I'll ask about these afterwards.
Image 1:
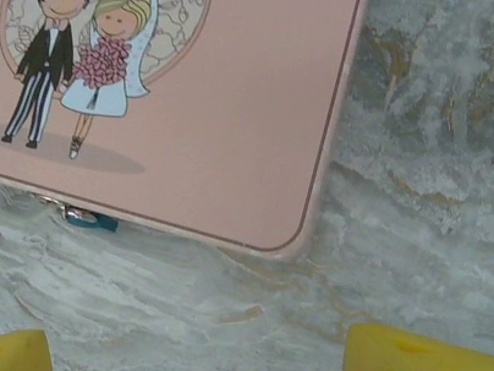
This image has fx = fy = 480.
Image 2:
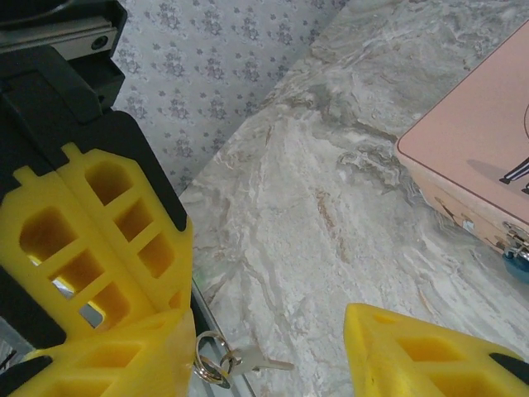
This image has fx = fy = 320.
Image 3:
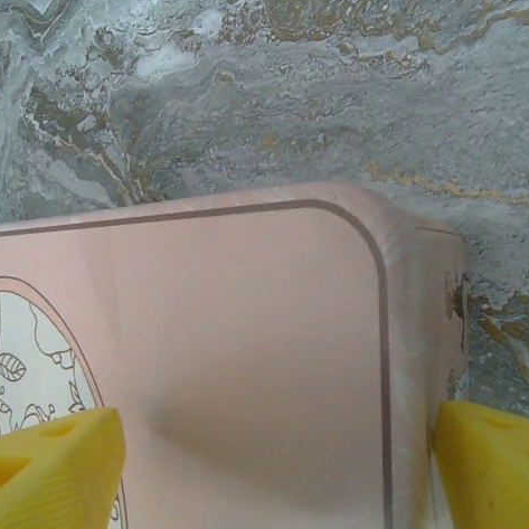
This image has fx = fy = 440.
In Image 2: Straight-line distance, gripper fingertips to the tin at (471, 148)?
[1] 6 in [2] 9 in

2

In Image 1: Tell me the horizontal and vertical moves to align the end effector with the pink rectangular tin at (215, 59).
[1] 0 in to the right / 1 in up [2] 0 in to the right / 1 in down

1

